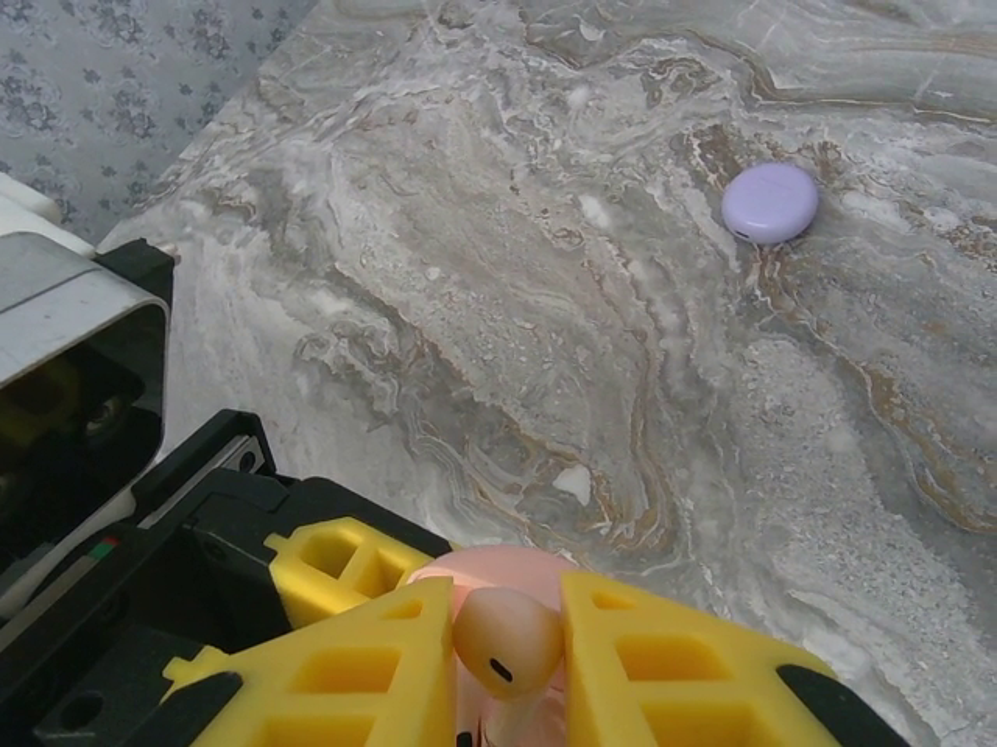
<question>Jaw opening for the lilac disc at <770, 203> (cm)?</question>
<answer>4.9 centimeters</answer>
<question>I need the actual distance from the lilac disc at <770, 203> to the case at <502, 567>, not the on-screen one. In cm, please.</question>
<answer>29.4 centimeters</answer>
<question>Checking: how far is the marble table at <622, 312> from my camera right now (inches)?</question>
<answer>13.9 inches</answer>
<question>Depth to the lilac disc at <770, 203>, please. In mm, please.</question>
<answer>330 millimeters</answer>
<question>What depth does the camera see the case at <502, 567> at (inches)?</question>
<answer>4.3 inches</answer>
